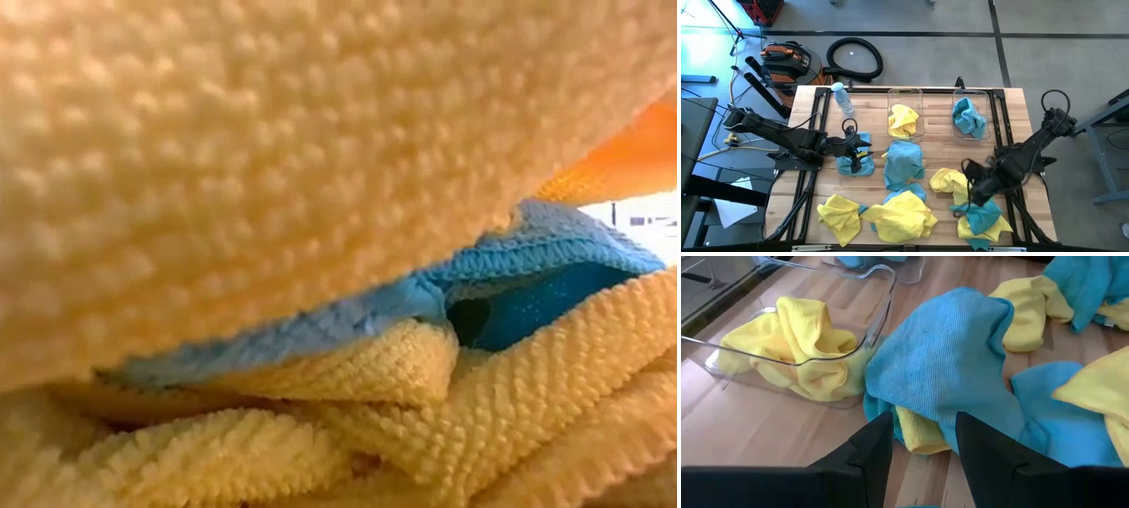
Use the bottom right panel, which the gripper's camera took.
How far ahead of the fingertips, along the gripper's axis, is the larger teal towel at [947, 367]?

11.0 centimetres more.

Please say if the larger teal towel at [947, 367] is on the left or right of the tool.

Right for the larger teal towel at [947, 367].

